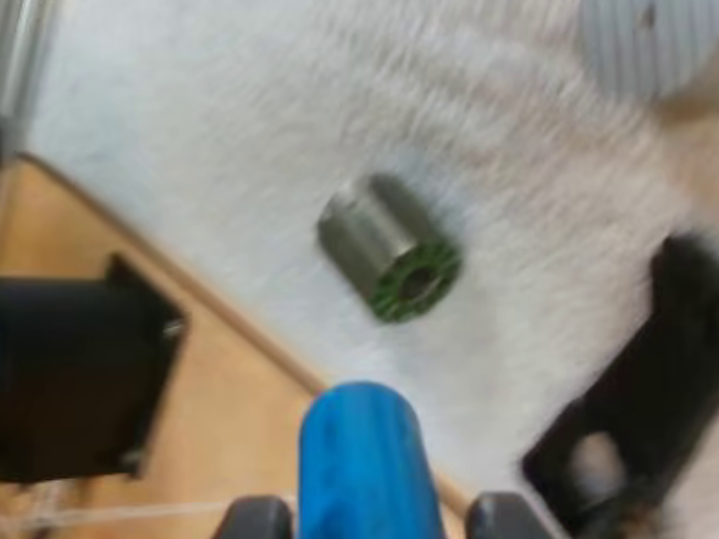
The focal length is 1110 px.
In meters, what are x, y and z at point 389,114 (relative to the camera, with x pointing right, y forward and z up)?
(0.012, 0.436, 0.061)

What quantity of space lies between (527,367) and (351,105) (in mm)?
137

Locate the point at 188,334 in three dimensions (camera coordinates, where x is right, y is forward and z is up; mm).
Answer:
(-82, 531, -31)

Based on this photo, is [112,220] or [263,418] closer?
[263,418]

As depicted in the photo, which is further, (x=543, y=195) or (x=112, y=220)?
(x=112, y=220)

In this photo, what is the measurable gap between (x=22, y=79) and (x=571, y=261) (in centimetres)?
40.6

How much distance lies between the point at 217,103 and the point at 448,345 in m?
0.184

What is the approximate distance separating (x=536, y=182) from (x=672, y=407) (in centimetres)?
9.3

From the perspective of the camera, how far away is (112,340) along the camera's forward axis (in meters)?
0.525

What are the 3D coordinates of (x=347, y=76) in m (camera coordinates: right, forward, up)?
(-0.005, 0.455, 0.079)

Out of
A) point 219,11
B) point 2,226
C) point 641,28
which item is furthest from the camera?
point 2,226

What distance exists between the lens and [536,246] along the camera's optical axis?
38.2 cm

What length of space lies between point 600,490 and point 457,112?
14.4 centimetres

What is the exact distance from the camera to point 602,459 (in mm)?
356

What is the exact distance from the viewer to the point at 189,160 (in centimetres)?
53.7

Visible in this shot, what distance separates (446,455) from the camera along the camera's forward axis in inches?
16.05

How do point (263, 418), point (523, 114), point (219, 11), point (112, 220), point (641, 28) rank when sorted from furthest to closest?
1. point (112, 220)
2. point (219, 11)
3. point (263, 418)
4. point (523, 114)
5. point (641, 28)

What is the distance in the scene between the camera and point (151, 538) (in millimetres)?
545

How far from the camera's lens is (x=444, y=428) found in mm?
409

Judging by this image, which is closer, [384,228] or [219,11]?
[384,228]

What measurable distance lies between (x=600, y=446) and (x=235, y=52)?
0.258m

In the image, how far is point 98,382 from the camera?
1.706 feet

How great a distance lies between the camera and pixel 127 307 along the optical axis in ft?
1.765
